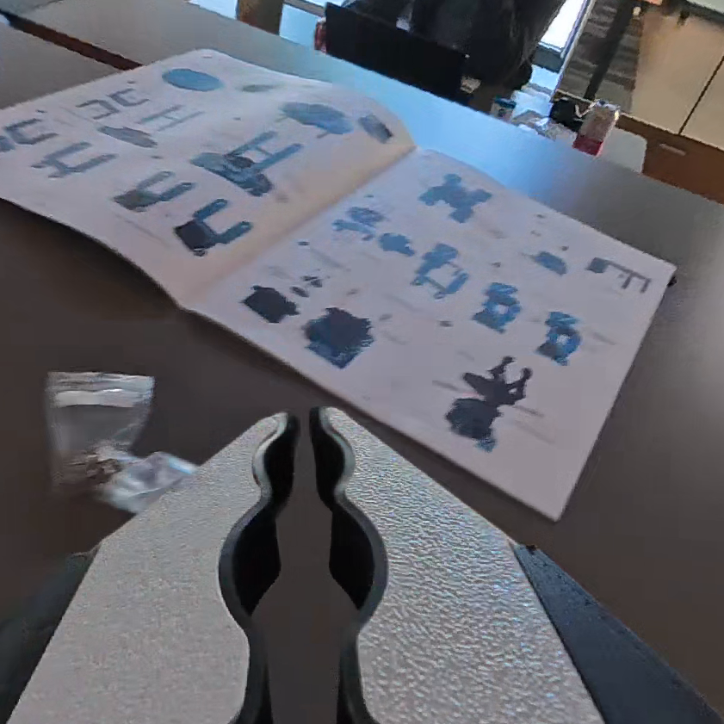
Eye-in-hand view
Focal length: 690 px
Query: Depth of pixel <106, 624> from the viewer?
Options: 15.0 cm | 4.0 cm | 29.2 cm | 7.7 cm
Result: 7.7 cm
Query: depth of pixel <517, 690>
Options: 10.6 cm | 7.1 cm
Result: 7.1 cm
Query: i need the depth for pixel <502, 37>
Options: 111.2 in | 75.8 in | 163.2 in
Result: 75.8 in
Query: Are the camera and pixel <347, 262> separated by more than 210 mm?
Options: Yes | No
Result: Yes
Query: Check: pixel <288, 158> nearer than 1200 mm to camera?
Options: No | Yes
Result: Yes
